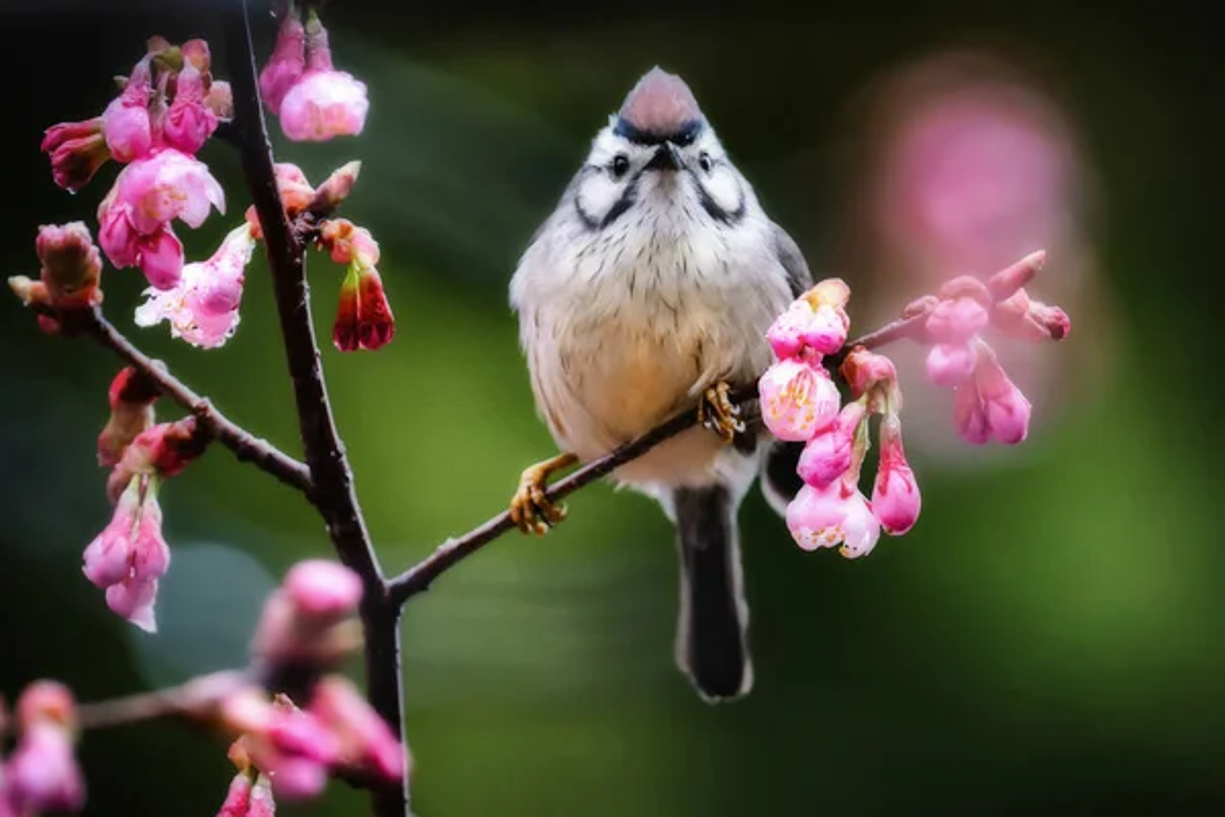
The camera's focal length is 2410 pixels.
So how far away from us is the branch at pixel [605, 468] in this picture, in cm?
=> 38.9 cm
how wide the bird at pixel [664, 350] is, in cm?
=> 6.1 cm
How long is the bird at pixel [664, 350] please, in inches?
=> 5.1 in
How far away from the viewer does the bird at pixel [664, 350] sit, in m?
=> 0.494 m
